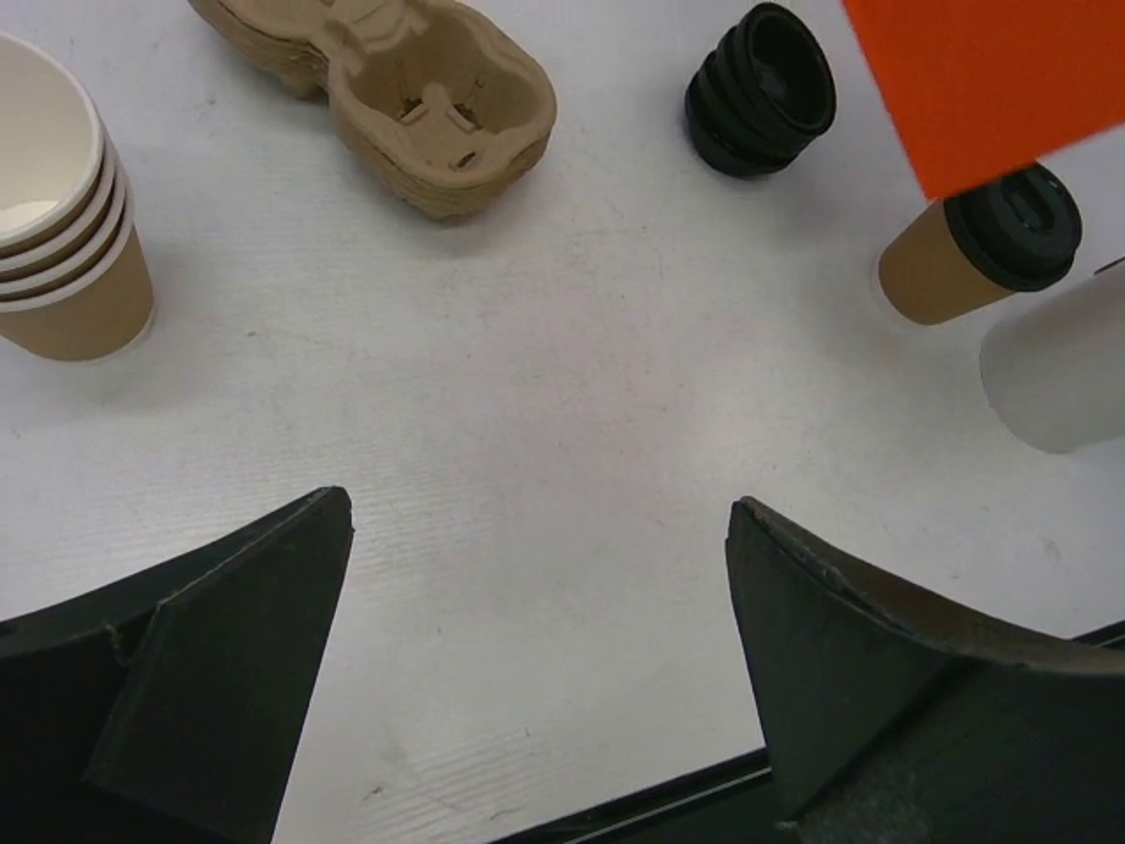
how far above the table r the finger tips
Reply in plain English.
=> I'd estimate 8.5 inches.
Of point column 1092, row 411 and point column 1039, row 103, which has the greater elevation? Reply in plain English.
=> Point column 1039, row 103 is higher.
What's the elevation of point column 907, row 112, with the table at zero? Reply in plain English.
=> It's 5.9 inches up.
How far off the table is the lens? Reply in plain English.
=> It's 14.2 inches up.
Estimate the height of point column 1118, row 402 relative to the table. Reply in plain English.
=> Its height is 2.7 inches.
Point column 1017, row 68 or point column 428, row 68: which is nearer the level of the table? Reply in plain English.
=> Point column 428, row 68 is lower.
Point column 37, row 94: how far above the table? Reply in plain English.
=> It's 4.6 inches up.
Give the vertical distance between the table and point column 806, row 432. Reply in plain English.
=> Its height is 0.0 inches.
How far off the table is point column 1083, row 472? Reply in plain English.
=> It's 0.0 inches up.
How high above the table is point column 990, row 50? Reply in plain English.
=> It's 7.2 inches up.
